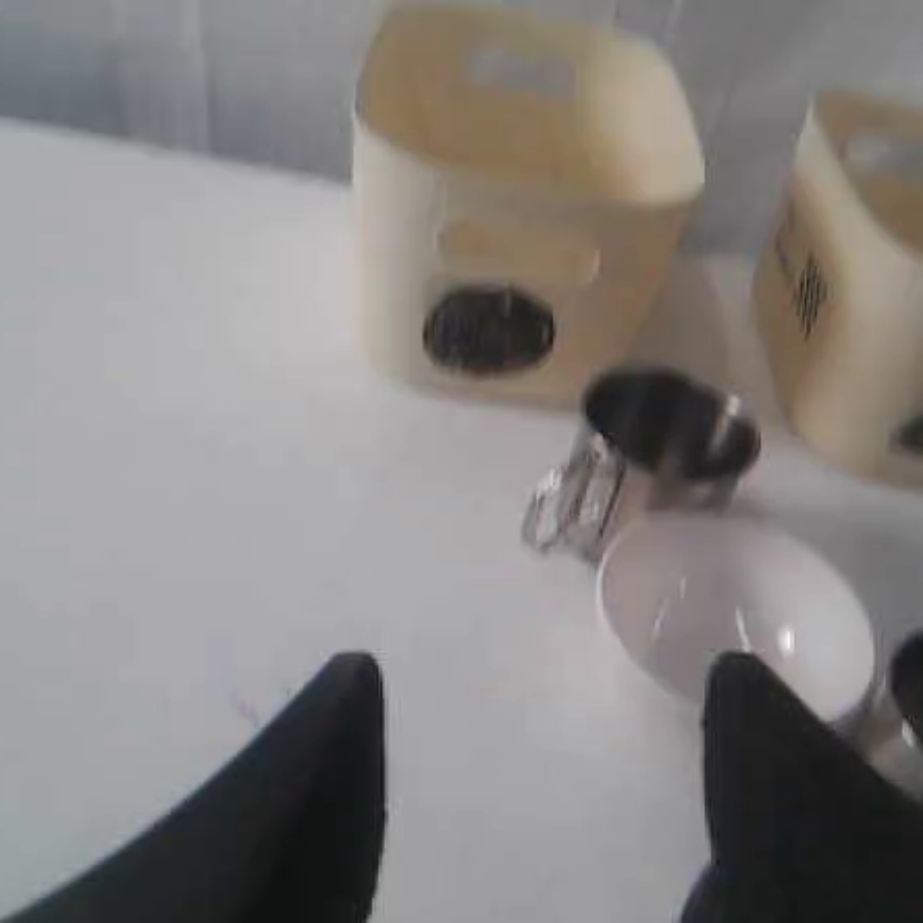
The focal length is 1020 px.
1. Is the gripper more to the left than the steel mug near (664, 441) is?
Yep.
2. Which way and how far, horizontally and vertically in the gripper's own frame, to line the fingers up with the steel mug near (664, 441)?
Right by 6 cm / down by 9 cm.
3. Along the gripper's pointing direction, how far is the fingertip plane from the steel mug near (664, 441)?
36 cm.
